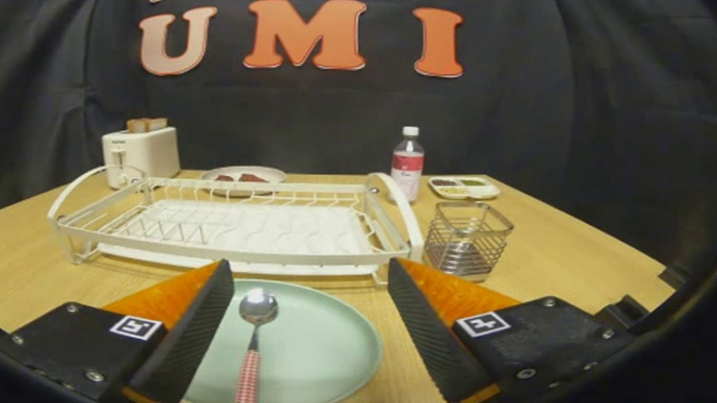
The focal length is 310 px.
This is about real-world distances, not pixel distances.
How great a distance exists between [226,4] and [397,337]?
1.01 metres

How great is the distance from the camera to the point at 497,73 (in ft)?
2.65

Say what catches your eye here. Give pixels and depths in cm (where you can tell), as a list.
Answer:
- small dish (244,176)
- wooden table (0,260)
- bottle (408,164): 57.9 cm
- small tray (464,187): 71.3 cm
- toaster (140,153): 51.9 cm
- pale green plate (321,363): 20.8 cm

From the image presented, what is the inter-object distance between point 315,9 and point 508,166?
80.4 centimetres

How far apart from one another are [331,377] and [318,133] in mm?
753

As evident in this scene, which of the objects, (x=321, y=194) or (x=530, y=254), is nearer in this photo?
(x=530, y=254)

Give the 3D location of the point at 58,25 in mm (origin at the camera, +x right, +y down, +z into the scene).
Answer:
(-998, -657, 484)

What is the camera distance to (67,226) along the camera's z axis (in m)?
0.24

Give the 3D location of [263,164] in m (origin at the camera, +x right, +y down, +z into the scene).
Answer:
(-0.277, -0.122, 0.866)

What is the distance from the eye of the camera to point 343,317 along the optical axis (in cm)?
26.3

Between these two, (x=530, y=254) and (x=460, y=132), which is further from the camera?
(x=460, y=132)

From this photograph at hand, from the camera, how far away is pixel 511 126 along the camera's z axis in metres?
0.86

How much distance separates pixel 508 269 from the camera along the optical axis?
1.233ft

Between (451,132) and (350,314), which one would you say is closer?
(350,314)

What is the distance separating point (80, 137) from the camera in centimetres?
70.7

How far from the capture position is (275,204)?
1.828 feet

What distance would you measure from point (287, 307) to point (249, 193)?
0.38m

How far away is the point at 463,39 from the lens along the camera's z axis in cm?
76.6
